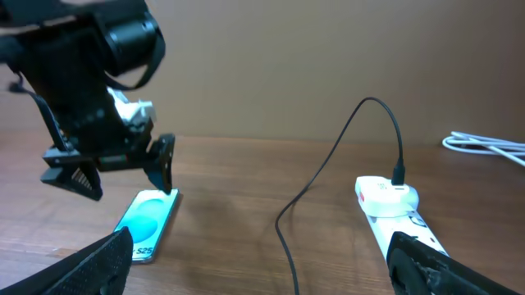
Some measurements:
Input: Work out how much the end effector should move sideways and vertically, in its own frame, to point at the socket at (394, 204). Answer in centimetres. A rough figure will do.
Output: 17 cm right, 13 cm down.
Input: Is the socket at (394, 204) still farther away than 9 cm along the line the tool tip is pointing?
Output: Yes.
